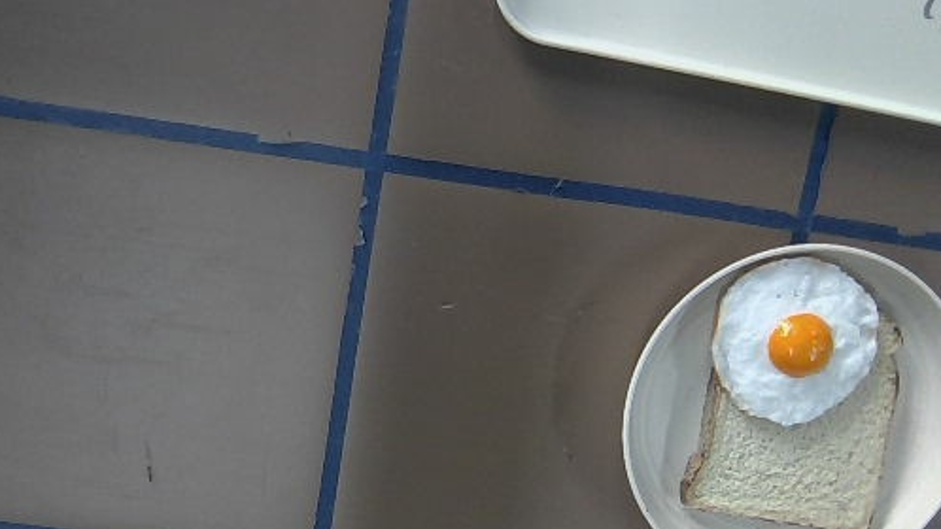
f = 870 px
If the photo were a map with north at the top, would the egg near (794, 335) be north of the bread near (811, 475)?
Yes.
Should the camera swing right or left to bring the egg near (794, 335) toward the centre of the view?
Right.
